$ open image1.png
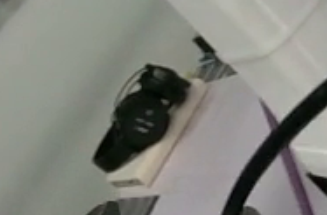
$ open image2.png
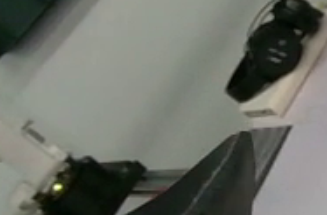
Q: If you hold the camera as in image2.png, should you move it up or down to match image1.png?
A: Up
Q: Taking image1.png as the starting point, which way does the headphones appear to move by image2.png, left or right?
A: Right
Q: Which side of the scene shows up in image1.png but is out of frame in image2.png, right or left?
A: Right
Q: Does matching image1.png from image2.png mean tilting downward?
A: No
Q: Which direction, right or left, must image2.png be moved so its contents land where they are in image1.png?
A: Left
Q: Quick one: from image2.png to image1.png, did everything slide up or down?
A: Down
